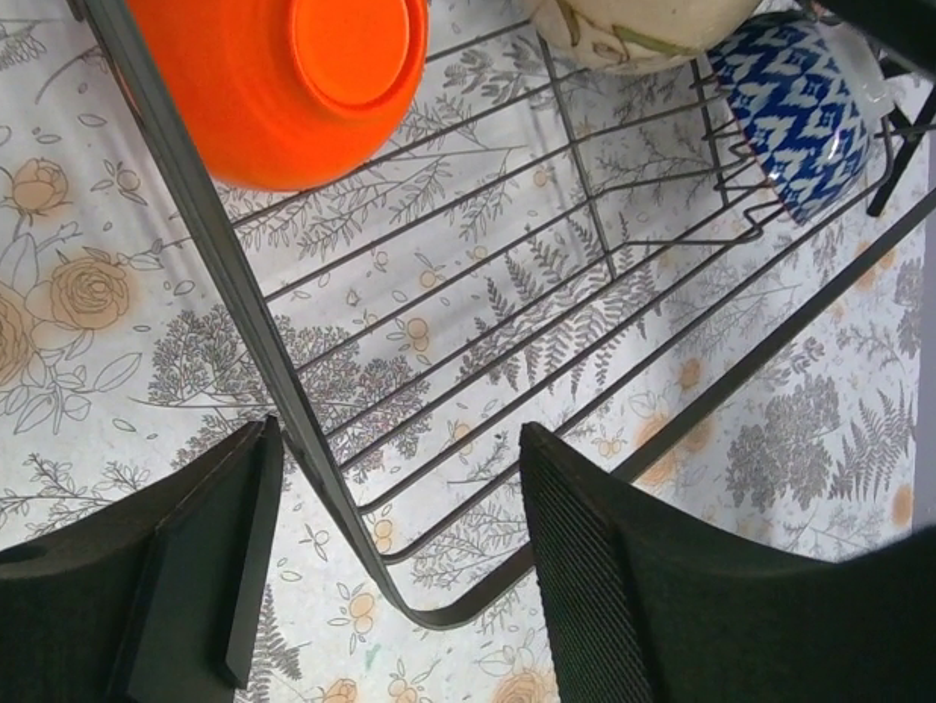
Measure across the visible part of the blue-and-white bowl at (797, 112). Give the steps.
Real size ≈ 4.9 cm
Opposite edges: (747, 137), (848, 82)
Size in the image = √((848 − 747)² + (137 − 82)²) = 115 px
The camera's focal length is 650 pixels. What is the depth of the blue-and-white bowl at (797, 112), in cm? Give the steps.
Depth = focal length × real size / size in the image = 650 × 4.9 / 115 = 27.7 cm
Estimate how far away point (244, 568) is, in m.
0.115
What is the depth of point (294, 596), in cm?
28.7
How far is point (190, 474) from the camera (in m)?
0.106
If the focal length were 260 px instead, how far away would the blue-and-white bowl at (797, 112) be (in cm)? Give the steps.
Depth = focal length × real size / size in the image = 260 × 4.9 / 115 = 11.1 cm
